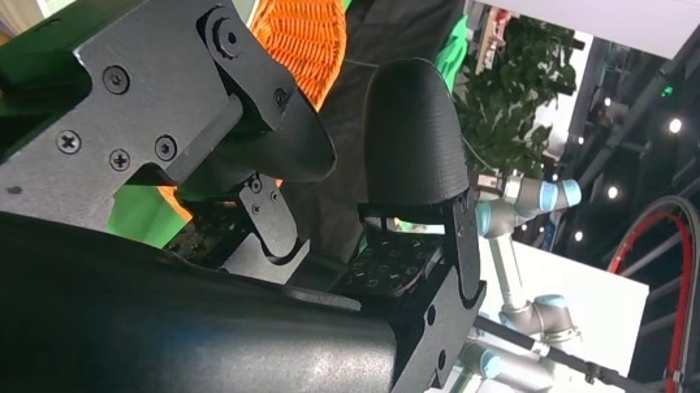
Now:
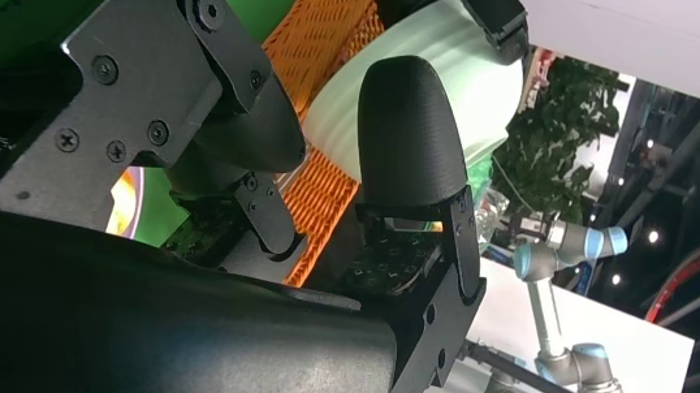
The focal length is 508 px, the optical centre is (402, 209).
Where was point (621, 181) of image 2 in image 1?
[581, 140]
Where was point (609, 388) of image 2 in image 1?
[570, 335]
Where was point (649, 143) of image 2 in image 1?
[607, 101]
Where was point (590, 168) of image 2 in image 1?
[549, 127]
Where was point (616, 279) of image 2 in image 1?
[578, 235]
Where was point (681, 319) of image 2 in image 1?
[640, 269]
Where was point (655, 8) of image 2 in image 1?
out of view
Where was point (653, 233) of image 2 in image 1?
[612, 189]
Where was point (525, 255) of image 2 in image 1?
[485, 213]
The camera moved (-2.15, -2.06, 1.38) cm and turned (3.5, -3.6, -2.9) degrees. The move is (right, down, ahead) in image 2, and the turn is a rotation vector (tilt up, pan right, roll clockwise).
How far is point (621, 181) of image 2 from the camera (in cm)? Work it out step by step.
Match in image 1: (581, 140)
Lens distortion: small
With the camera's turn undone = (581, 140) rotated by (-3.5, 3.6, 2.9) degrees = (619, 180)
Disparity in x = 619 − 621 = -2 px, too small to triangulate
Estimated depth ≈ 565.5 cm
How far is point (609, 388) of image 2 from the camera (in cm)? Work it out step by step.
Match in image 1: (570, 335)
Lens distortion: small
With the camera's turn undone = (570, 335) rotated by (-3.5, 3.6, 2.9) degrees = (602, 381)
Disparity in x = 602 − 609 = -7 px, too small to triangulate
Estimated depth ≈ 162.6 cm
